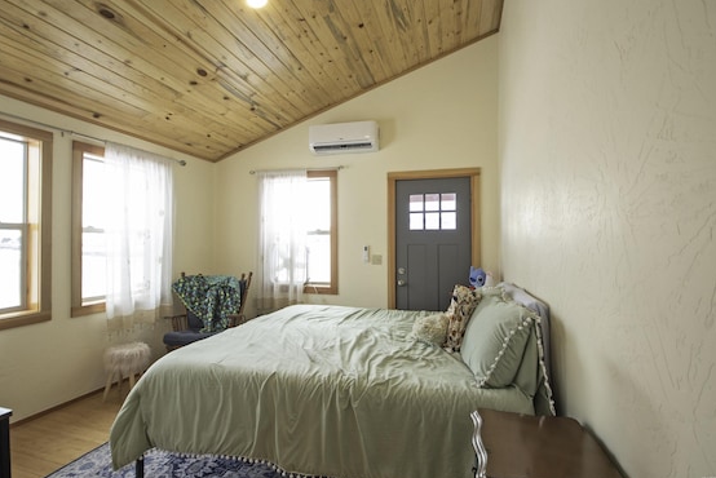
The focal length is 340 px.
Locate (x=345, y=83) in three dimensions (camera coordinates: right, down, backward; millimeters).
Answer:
(-130, -1640, -3542)

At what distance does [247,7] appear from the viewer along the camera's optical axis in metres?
2.20

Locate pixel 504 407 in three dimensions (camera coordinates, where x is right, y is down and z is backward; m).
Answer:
(0.59, 0.67, -1.39)

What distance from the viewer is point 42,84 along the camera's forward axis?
92.1 inches

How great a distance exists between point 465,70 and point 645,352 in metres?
3.41

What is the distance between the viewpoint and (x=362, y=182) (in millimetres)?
3845

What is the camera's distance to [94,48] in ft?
7.02

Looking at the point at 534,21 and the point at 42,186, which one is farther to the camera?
the point at 42,186

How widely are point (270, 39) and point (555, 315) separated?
264cm

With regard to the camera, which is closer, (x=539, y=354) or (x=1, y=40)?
(x=539, y=354)

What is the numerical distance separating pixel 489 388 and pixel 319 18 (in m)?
2.65

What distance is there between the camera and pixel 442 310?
367 centimetres

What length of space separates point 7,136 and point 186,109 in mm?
1278

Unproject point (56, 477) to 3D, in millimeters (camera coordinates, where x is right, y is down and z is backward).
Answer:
(-1736, 1371, -1945)

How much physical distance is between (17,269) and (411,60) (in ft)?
12.8

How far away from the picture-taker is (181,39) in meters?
2.30

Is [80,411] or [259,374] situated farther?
[80,411]

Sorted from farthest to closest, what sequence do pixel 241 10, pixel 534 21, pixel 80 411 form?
pixel 80 411 > pixel 241 10 > pixel 534 21

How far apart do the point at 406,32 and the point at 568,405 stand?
3.01 metres

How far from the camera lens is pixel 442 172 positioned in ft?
11.8

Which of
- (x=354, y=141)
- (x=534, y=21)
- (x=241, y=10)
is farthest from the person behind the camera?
(x=354, y=141)

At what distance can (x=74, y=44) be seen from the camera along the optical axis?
206 centimetres

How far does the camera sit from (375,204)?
3.82 m
